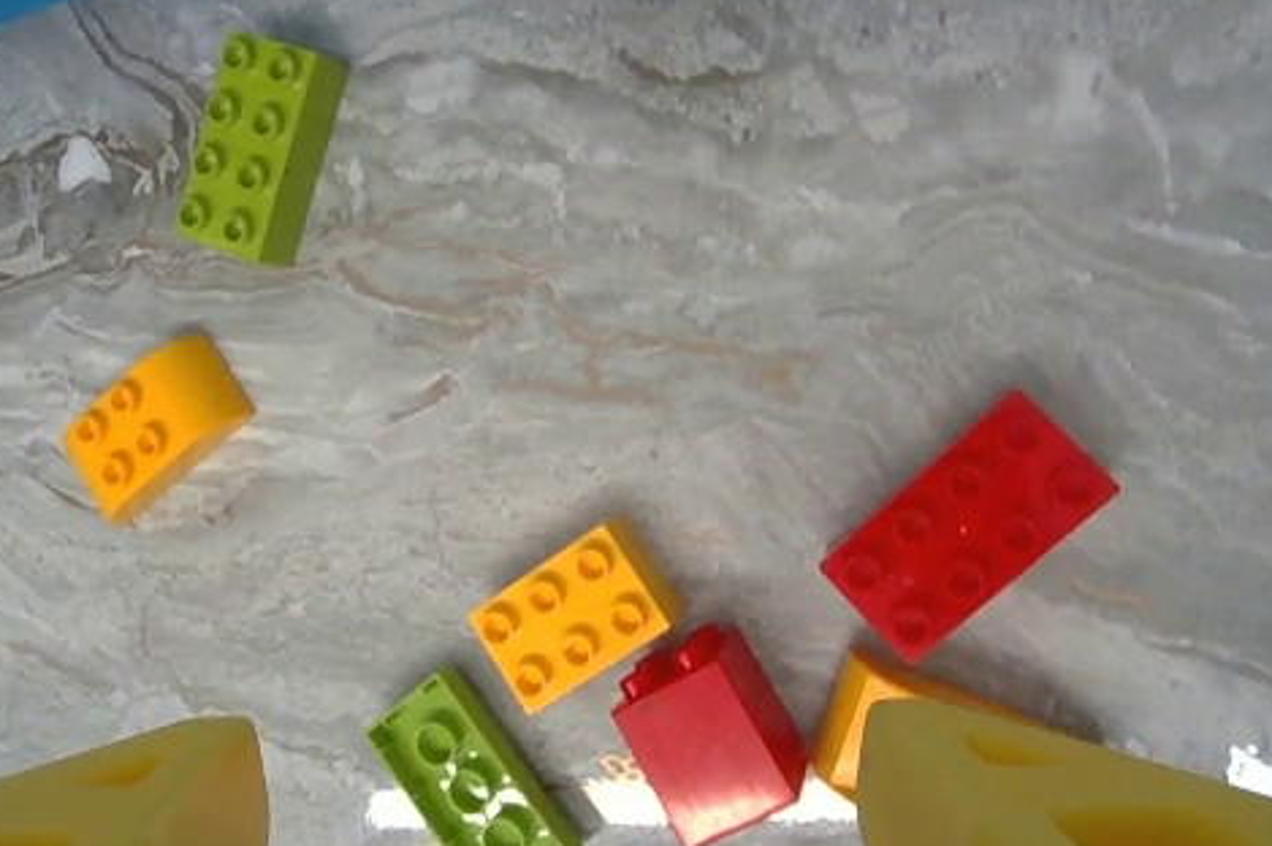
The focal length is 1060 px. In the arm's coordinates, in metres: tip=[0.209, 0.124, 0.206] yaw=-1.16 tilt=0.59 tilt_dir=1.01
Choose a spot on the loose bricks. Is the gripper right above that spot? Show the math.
Loose bricks: pixel (576, 614)
Going straight down, the gripper lands at: (821, 513)
Offset right in the picture ≈ -0.061 m
Offset up in the picture ≈ -0.025 m
Picture right, in the arm's axes = (cos(yaw), sin(yaw)) = (cos(-1.16), sin(-1.16)) = (0.399, -0.917)
Picture up, in the arm's axes = (-sin(yaw), cos(yaw)) = (0.917, 0.399)
Move = offset right * picture right + offset up * picture up = -0.061 * (0.399, -0.917) + (-0.025) * (0.917, 0.399) = (-0.047, 0.046) m
Goal = tip + move = (0.209, 0.124) + (-0.047, 0.046) = (0.162, 0.170) m
Length of the move = sqrt((-0.047)^2 + 0.046^2) = 0.066 m
Lined up (within 0.02 m)? 0.066 >= 0.02, so no
